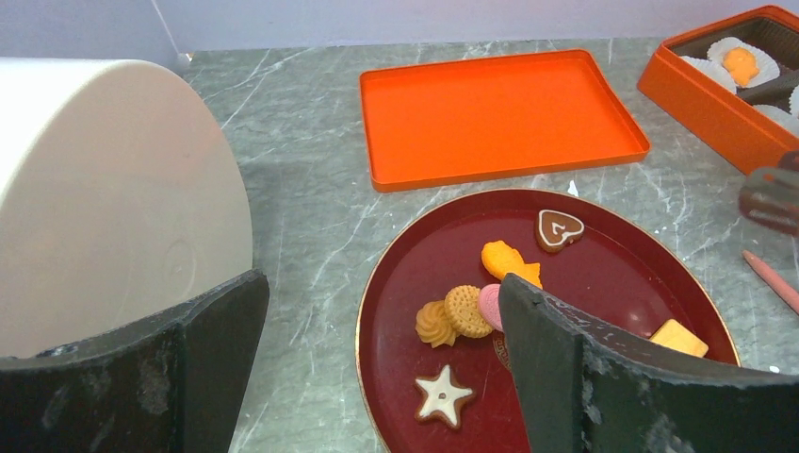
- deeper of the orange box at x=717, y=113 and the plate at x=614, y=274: The orange box
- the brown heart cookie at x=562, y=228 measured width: 4.3 cm
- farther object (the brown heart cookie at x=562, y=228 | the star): The brown heart cookie
